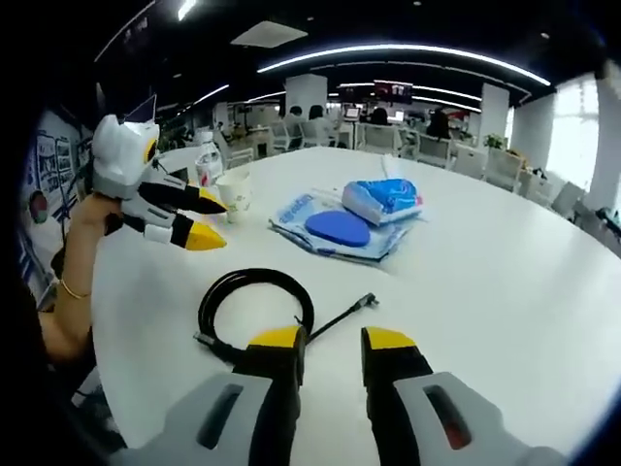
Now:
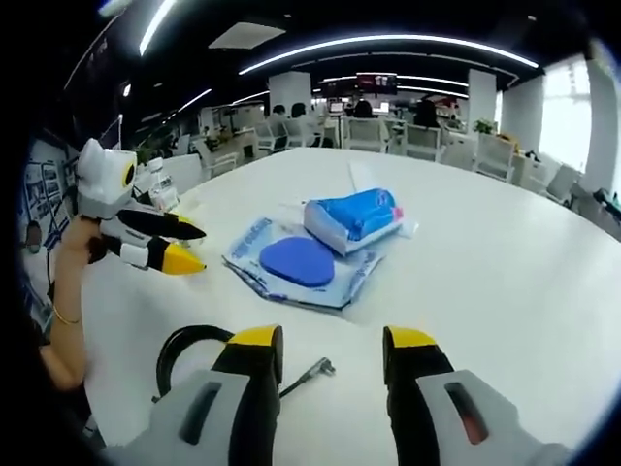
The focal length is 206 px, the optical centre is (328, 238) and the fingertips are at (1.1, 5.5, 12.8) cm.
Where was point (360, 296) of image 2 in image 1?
[392, 255]
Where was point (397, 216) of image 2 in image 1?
[418, 202]
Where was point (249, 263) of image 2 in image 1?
[296, 227]
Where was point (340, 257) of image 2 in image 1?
[374, 227]
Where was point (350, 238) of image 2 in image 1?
[384, 211]
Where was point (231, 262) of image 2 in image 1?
[278, 225]
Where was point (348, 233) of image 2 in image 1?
[383, 207]
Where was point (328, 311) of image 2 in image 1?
[368, 263]
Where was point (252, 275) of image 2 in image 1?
[300, 235]
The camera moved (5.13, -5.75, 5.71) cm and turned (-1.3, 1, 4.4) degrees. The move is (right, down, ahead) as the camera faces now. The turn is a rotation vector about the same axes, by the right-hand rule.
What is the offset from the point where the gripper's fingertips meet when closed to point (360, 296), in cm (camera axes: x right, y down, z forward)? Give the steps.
Same point in image 1: (392, 255)
Lens distortion: small
With the camera's turn undone = (392, 255) rotated by (1.3, -1, -4.4) degrees = (389, 245)
Shift in y = 245 - 296 = -51 px
Pixels from centre = 245 - 238 = 7 px
Depth = (focal length · move down - pixels from centre · move ahead) / shift = (206 · (-5.75) - 7 · 5.71) / (-51) = (-1184.5 - 39.97) / (-51) = -1224.47 / (-51) = 24.0 cm
Right of the camera ≈ 4.0 cm
Down from the camera ≈ 6.9 cm
From the fingertips = (right, down, depth) - fingertips = (4.0, 6.9, 24.0) - (1.1, 5.5, 12.8) = (2.9, 1.4, 11.2) cm
Is that point where the fingertips would close? no
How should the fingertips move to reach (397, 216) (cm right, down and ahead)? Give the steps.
Same point in image 1: (418, 202)
Lens distortion: too large to triangulate
Depth by eye ≈ 31.7 cm
Right of the camera ≈ 11.1 cm
Down from the camera ≈ -3.6 cm
From the fingertips = (right, down, depth) - fingertips = (11.1, -3.6, 31.7) - (1.1, 5.5, 12.8) = (10.0, -9.1, 18.9) cm
Is that point where the fingertips would close? no
